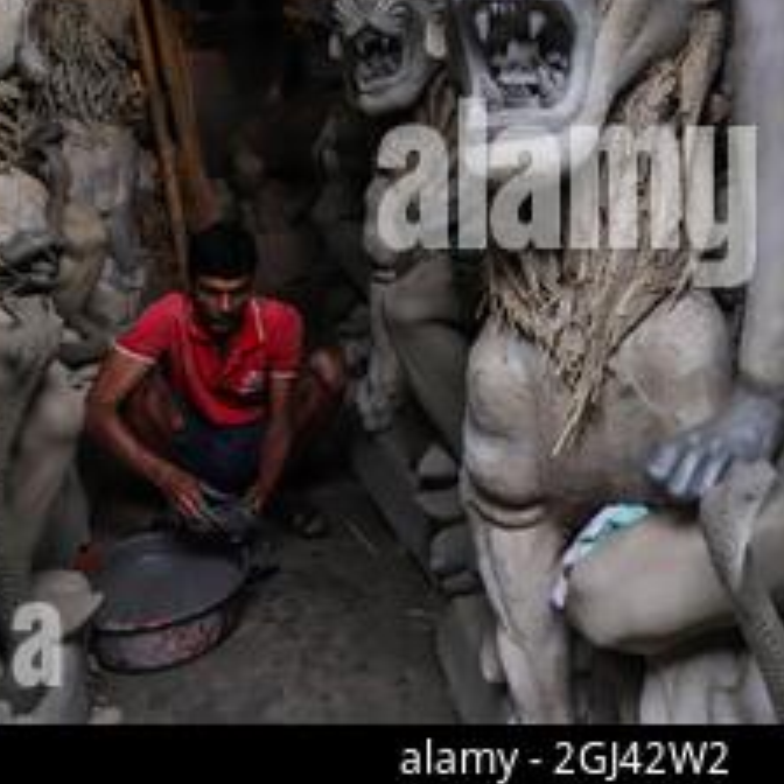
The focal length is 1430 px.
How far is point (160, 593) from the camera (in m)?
2.670
